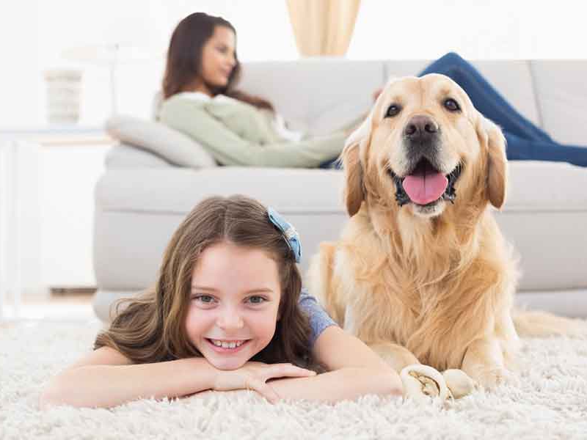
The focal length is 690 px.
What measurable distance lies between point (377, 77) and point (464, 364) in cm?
226

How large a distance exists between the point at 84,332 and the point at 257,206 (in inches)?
49.1

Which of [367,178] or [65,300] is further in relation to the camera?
[65,300]

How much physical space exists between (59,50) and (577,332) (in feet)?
13.1

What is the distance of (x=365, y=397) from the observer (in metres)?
1.21

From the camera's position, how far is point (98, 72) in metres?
4.88

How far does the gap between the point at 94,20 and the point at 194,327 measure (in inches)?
161

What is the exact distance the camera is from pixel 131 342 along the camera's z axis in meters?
1.43

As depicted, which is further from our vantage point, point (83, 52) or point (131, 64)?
point (131, 64)

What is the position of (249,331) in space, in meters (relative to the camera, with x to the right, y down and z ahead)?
(-0.08, 0.21, 1.32)

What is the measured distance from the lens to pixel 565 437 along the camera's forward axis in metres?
1.04

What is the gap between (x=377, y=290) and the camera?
1.65m

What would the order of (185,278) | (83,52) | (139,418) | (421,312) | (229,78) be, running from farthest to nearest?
(83,52), (229,78), (421,312), (185,278), (139,418)

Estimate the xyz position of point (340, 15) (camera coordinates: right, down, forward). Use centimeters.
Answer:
(33, -147, 496)

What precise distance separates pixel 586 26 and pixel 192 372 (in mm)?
4933

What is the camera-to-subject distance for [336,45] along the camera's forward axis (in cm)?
496

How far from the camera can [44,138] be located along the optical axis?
3.48 metres

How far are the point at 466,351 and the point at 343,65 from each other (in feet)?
7.50

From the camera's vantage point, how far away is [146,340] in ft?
4.71

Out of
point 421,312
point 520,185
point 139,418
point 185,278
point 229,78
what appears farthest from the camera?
point 229,78

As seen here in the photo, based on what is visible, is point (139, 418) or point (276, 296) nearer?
point (139, 418)

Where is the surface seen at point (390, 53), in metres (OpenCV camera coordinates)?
(0.73, -1.25, 5.18)

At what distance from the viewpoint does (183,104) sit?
9.82 ft
